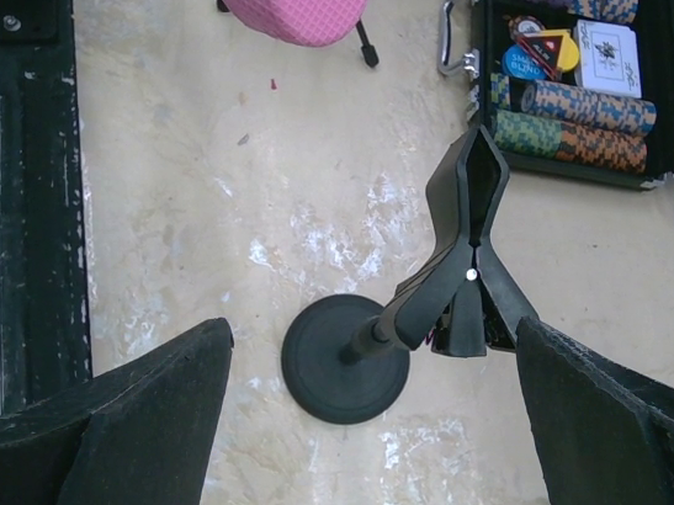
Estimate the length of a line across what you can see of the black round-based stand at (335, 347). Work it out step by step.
Actual span ≈ 10.9 cm
Opposite edges: (310, 304), (374, 416)
Apparent span = √((374 − 310)² + (416 − 304)²) = 129 px
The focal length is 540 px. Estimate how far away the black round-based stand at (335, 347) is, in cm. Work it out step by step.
Distance = focal length × actual span / apparent span = 540 × 10.9 / 129 = 45.6 cm
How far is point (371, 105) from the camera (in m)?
0.538
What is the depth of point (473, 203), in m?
0.179
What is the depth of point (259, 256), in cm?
47.2
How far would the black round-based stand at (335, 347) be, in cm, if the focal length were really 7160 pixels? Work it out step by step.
Distance = focal length × actual span / apparent span = 7160 × 10.9 / 129 = 605.0 cm
